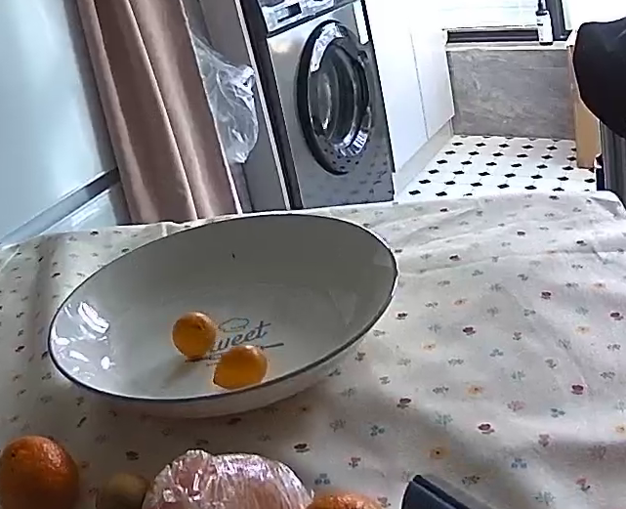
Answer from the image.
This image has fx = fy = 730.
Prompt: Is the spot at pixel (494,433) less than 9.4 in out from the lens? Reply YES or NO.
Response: NO

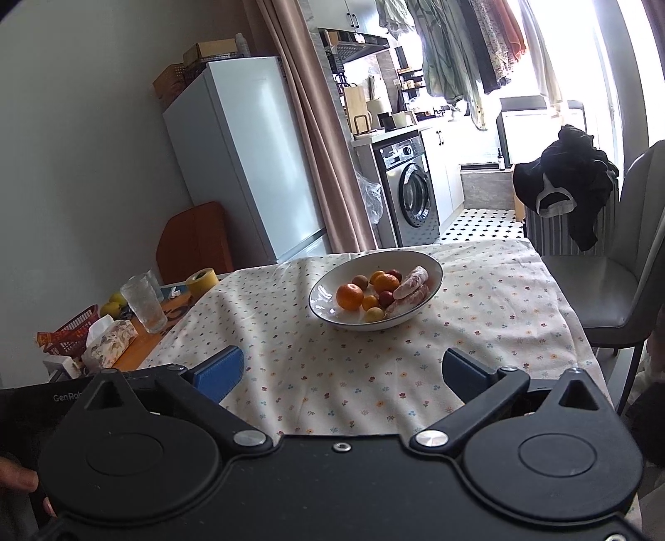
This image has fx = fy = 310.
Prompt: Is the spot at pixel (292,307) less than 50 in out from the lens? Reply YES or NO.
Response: YES

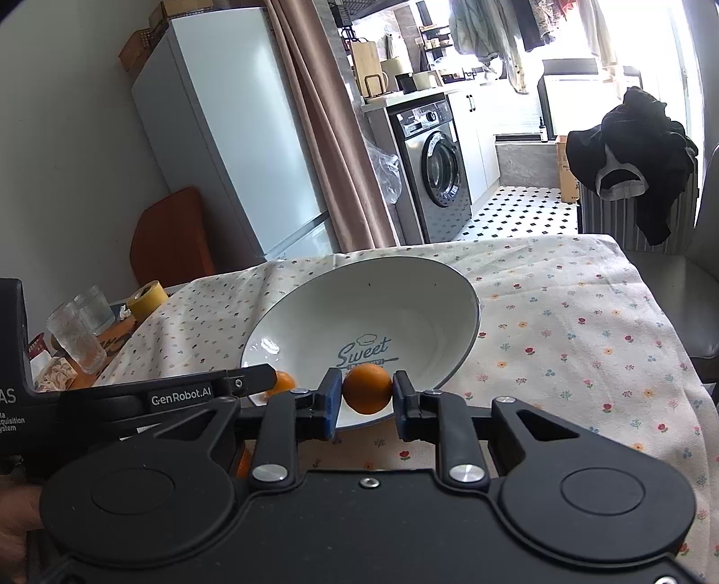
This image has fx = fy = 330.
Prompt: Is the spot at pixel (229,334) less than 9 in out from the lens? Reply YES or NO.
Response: NO

